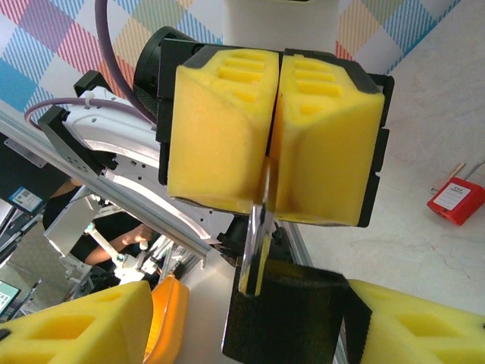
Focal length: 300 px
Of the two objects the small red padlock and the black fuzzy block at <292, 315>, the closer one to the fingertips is the black fuzzy block.
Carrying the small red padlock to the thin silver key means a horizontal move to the left in the frame.
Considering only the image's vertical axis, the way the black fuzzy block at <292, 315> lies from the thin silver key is down.
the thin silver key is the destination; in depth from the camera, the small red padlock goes closer
